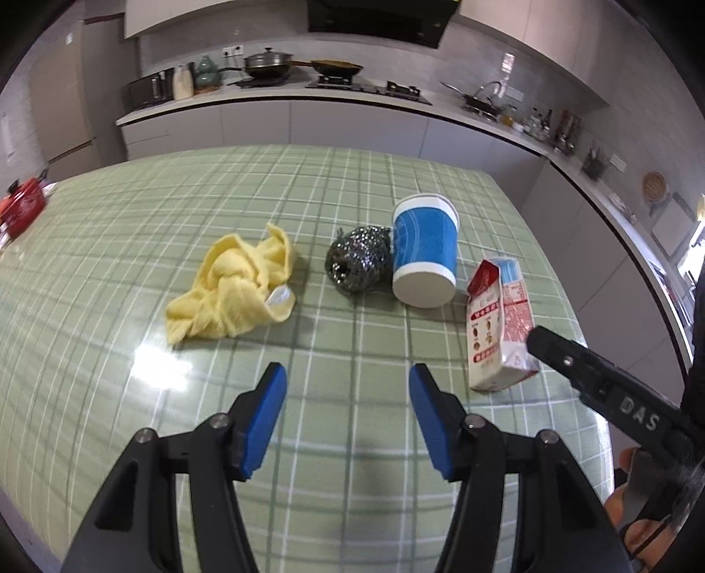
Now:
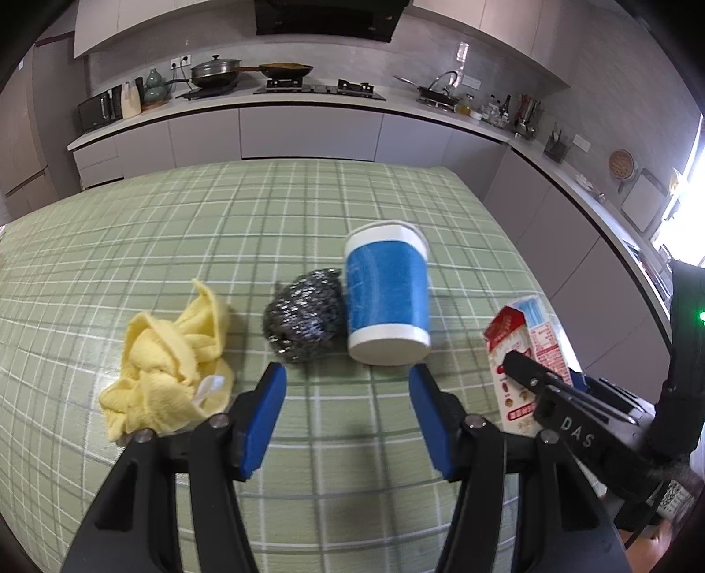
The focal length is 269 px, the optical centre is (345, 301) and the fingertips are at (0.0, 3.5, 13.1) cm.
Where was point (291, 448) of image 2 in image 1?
[337, 359]
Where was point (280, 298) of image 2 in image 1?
[342, 239]
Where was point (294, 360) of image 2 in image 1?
[348, 288]
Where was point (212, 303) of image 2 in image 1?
[285, 240]
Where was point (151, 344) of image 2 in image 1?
[236, 256]
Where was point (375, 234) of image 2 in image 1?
[418, 202]
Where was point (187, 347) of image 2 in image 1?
[265, 264]
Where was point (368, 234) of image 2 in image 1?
[413, 202]
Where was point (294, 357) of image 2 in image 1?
[349, 285]
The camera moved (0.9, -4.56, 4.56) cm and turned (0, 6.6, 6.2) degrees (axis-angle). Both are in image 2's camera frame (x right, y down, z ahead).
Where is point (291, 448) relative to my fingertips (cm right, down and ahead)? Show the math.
Match in image 1: (337, 359)
Lens distortion: too large to triangulate
Depth ≈ 14.2 cm
Right of the camera ≈ -3.2 cm
Down from the camera ≈ 8.8 cm
From the fingertips = (right, down, depth) − fingertips = (-3.2, 8.8, 14.2) − (0.0, 3.5, 13.1) = (-3.2, 5.3, 1.1) cm
Between the fingers? no
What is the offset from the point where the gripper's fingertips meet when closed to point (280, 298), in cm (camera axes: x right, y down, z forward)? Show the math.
Match in image 1: (342, 239)
Lens distortion: small
Without the rotation = (342, 239) rotated by (0, -6.6, -6.2) degrees = (304, 241)
Parallax in y = 241 − 298 = -57 px
Pixels from centre = 241 − 301 = -60 px
Depth = (focal length × move down − pixels from centre × move ahead) / parallax = (269 × (-4.56) − (-60) × 4.56) / (-57) = (-1226.64 − (-273.6)) / (-57) = -953.04 / (-57) = 16.7 cm
Right of the camera = (x − centre x) × depth / focal length = (280 − 345) × 16.7 / 269 = -4.0 cm
Down from the camera = (y − centre y) × depth / focal length = (298 − 301) × 16.7 / 269 = -0.2 cm
From the fingertips = (right, down, depth) − fingertips = (-4.0, -0.2, 16.7) − (0.0, 3.5, 13.1) = (-4.0, -3.7, 3.6) cm
Between the fingers? no
